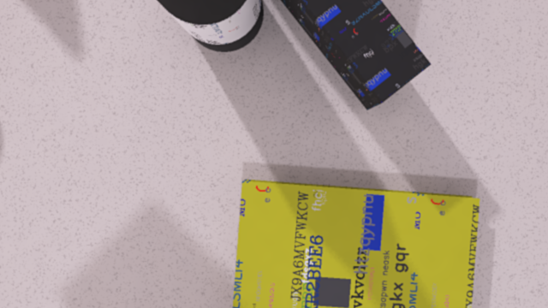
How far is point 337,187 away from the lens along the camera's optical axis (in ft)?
1.575

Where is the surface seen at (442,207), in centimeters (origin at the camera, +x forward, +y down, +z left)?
(47.7, 3.9, -12.2)

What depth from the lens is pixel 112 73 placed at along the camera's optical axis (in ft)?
1.661

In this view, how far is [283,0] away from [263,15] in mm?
23

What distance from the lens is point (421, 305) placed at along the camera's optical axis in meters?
0.478

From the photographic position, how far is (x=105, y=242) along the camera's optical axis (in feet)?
1.669

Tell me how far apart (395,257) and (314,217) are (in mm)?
65

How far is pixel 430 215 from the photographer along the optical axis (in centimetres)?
47.7

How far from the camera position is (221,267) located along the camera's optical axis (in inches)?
19.91

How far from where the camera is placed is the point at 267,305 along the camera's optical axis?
1.582 ft

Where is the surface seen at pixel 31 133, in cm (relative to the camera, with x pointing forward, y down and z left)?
(50.9, -1.5, 18.3)

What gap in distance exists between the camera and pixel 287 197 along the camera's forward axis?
0.481 metres

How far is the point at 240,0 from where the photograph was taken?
372 mm

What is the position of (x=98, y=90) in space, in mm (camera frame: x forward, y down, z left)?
(507, -48, 132)

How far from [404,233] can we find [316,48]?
0.154m
